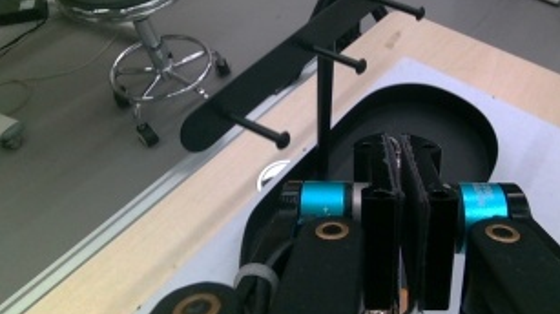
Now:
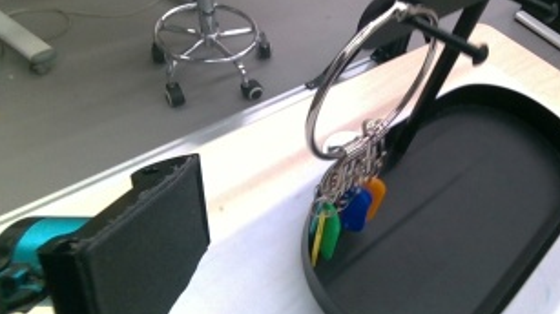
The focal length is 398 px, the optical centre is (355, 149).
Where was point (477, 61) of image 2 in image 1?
[283, 145]
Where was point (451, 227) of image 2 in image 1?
hidden
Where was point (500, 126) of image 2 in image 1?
[417, 119]
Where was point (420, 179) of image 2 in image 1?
hidden
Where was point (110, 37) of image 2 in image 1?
[72, 94]
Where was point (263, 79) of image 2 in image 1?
hidden
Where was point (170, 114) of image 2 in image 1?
[148, 154]
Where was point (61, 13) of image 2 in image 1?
[18, 83]
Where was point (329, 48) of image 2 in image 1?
hidden
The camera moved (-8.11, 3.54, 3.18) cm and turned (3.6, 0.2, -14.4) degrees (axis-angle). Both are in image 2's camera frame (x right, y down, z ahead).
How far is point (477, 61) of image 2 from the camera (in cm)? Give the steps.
Same point in image 1: (283, 145)
Lens distortion: small
Without the rotation = (283, 145) rotated by (-3.6, -0.2, 14.4) degrees = (282, 152)
Shift in x = 282 - 477 = -195 px
Pixels from centre = 282 - 355 = -73 px
Depth = (focal length * move right - pixels from centre * move ahead) / shift = (398 * (-8.11) - (-73) * 3.18) / (-195) = (-3227.78 - (-232.14)) / (-195) = -2995.64 / (-195) = 15.4 cm
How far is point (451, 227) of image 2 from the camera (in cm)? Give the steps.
Same point in image 1: hidden, so can't triangulate
Depth ≈ 32.0 cm
